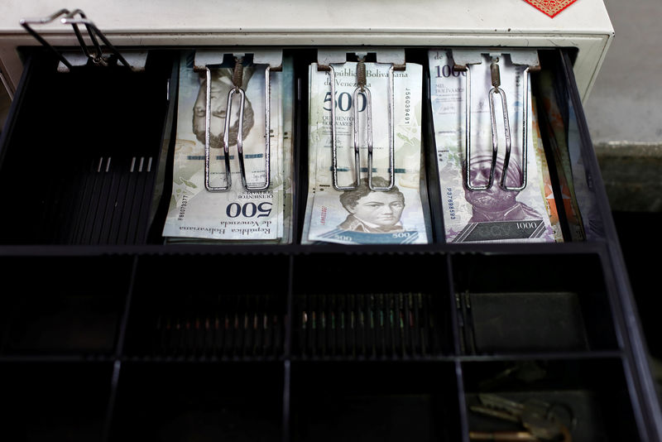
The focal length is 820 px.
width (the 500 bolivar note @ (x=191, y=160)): 6.7cm
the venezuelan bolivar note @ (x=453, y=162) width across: 5.7cm
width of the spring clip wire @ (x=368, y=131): 3.6cm
